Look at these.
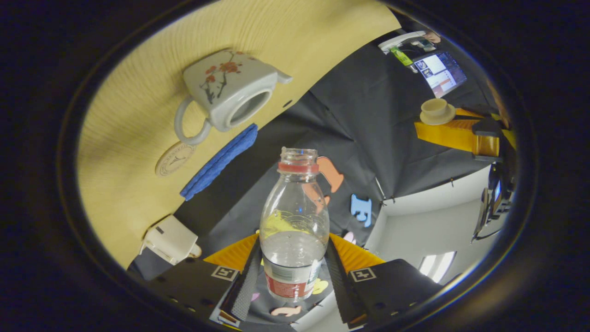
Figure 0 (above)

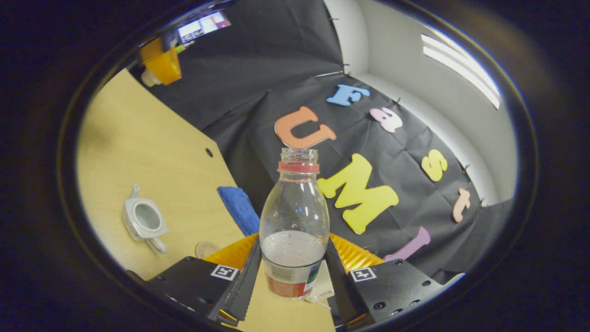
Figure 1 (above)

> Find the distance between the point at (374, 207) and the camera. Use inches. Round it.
24 in
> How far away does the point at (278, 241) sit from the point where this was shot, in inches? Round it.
4 in
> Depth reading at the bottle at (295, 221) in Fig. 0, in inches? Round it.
4 in
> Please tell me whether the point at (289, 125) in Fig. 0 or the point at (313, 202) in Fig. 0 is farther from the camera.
the point at (289, 125) in Fig. 0
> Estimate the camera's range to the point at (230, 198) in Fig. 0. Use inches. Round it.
24 in
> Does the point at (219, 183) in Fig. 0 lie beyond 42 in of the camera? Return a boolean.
false
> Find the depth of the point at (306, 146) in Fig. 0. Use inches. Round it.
36 in
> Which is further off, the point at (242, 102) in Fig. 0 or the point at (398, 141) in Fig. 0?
the point at (398, 141) in Fig. 0
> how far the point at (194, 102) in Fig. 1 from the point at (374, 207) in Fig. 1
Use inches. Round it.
50 in
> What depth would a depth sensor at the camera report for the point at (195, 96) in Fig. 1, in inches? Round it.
27 in
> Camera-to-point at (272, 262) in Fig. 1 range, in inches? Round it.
4 in
